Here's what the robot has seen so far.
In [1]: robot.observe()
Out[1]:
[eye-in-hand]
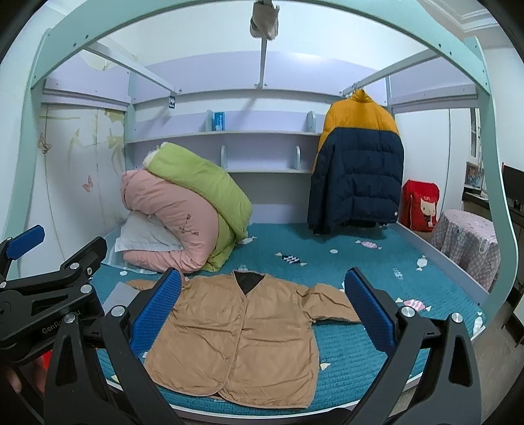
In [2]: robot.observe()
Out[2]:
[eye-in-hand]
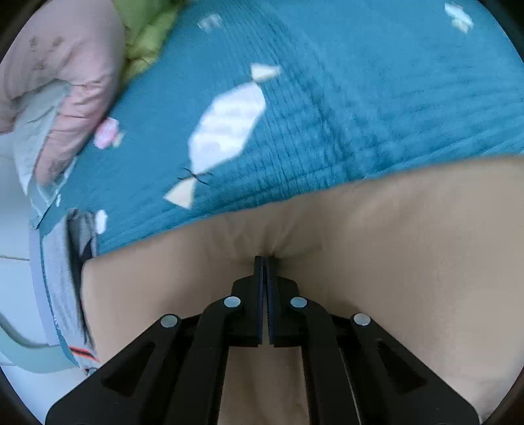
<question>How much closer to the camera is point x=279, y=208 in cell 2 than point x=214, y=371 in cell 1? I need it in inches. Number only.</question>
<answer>10.0</answer>
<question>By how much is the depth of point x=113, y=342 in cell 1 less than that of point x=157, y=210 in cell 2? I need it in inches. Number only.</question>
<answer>5.5</answer>
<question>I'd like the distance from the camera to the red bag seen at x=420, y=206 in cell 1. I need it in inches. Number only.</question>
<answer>47.3</answer>
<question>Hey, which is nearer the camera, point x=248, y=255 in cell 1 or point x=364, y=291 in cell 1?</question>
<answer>point x=364, y=291 in cell 1</answer>
